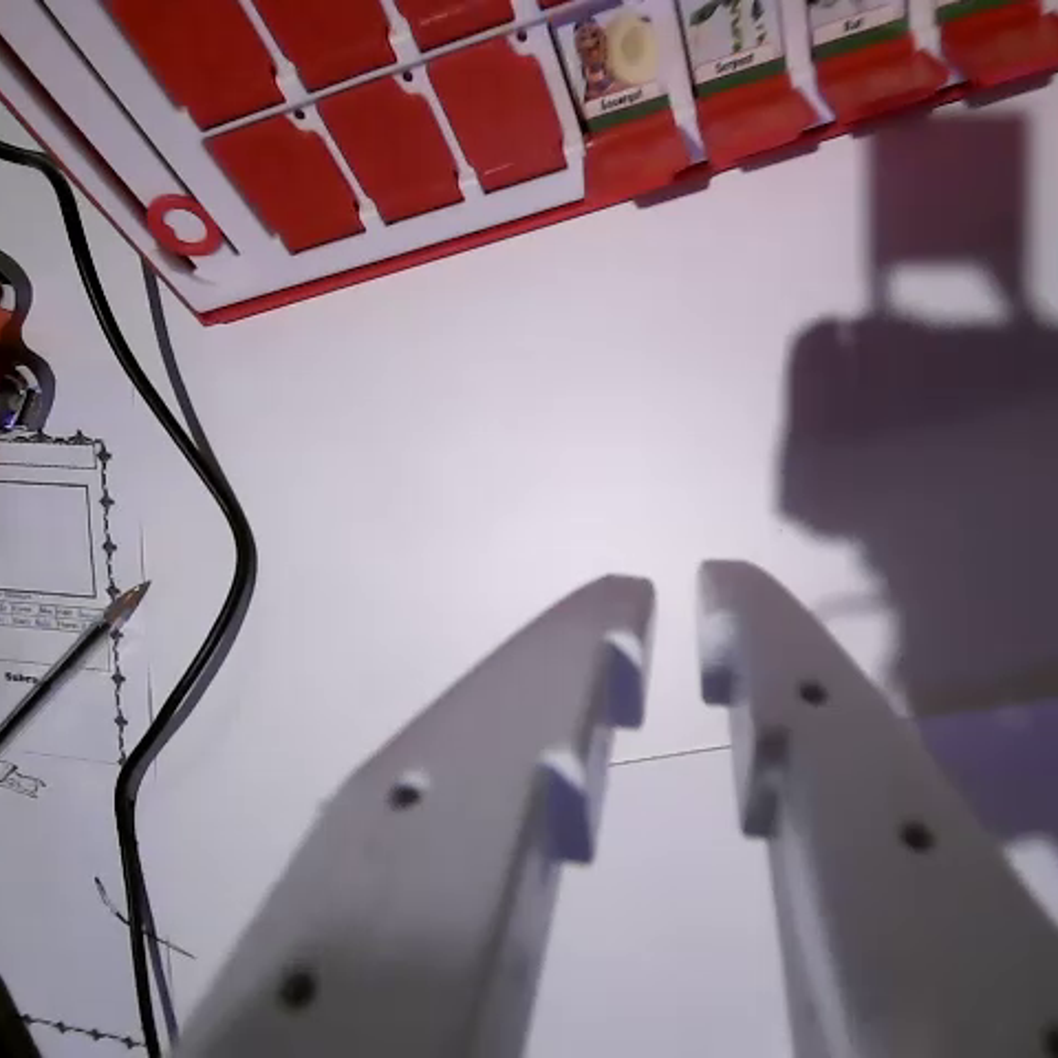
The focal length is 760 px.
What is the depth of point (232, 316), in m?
0.247
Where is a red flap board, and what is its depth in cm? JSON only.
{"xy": [452, 111], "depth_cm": 20.1}
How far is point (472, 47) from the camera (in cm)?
18.9
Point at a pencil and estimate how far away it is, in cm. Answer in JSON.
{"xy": [45, 688], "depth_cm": 28.3}
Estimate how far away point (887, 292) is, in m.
0.223
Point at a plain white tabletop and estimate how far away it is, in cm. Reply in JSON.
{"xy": [563, 441], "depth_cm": 24.3}
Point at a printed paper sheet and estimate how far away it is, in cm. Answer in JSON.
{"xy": [34, 552], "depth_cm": 27.8}
